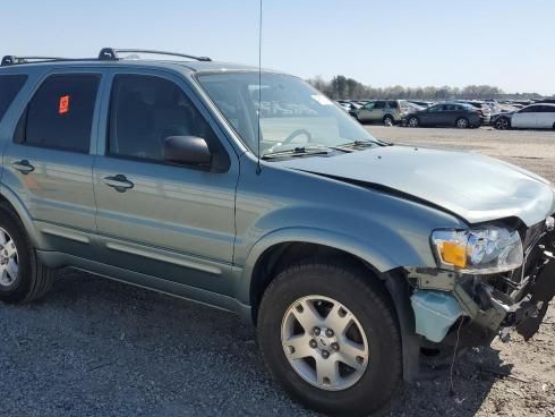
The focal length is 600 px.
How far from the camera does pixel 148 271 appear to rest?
418cm

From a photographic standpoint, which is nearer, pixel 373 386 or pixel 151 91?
pixel 373 386

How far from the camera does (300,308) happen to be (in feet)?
11.3

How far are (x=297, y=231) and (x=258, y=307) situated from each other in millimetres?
662

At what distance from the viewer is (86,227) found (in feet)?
14.6

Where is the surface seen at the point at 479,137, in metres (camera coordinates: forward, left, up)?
(26.57, -8.81, 3.08)

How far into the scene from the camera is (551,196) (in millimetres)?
3924

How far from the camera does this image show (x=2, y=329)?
4616 mm

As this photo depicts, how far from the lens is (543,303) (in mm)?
3606

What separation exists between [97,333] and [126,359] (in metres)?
0.55

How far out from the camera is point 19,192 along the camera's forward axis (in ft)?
15.8

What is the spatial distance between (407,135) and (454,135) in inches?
93.7

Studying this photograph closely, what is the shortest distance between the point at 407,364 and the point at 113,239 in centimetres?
227

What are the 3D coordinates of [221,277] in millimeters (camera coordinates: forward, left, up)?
(3799, 356, -435)

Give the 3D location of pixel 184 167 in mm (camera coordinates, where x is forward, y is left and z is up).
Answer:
(3863, 600, 265)

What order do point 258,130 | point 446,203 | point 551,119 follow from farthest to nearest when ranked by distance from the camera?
point 551,119, point 258,130, point 446,203

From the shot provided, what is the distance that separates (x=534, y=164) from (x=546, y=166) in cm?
40

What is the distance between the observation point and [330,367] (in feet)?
11.1

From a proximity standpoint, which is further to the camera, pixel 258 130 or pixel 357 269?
pixel 258 130

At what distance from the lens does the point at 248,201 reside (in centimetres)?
357

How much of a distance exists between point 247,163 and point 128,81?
129 centimetres

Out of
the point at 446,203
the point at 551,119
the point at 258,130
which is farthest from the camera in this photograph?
the point at 551,119

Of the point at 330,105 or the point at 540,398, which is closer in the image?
the point at 540,398
